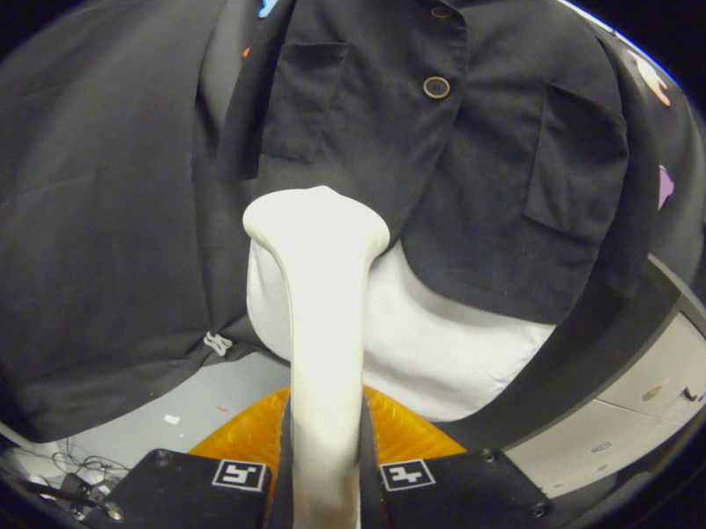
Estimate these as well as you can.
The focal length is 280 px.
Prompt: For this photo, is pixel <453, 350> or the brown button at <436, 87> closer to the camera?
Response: the brown button at <436, 87>

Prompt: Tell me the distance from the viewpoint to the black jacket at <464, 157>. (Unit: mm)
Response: 191mm

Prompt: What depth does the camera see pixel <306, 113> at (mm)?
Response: 222mm

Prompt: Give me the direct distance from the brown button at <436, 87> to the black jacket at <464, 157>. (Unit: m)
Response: 0.074m

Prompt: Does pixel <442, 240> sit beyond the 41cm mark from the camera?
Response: no

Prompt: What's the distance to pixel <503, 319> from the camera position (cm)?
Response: 21.2cm

